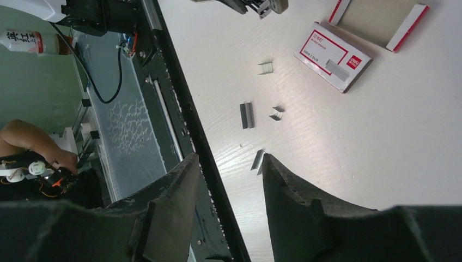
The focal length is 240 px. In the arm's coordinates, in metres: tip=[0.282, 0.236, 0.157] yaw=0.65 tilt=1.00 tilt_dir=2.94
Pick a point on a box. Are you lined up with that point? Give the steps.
Box: pixel (329, 55)
Spot straight below the gripper: (328, 127)
Offset right in the picture: about 0.001 m
Offset up in the picture: about 0.074 m
Picture right, in the arm's axes = (cos(yaw), sin(yaw)) = (cos(0.65), sin(0.65)) = (0.796, 0.605)
Picture up, in the arm's axes = (-sin(yaw), cos(yaw)) = (-0.605, 0.796)
Move = offset right * picture right + offset up * picture up = 0.001 * (0.796, 0.605) + 0.074 * (-0.605, 0.796) = (-0.044, 0.060) m
New position = tip + move = (0.282, 0.236) + (-0.044, 0.060) = (0.238, 0.296) m
Distance to move = sqrt((-0.044)^2 + 0.060^2) = 0.074 m
Lined up (within 0.02 m)? 0.074 >= 0.02, so no
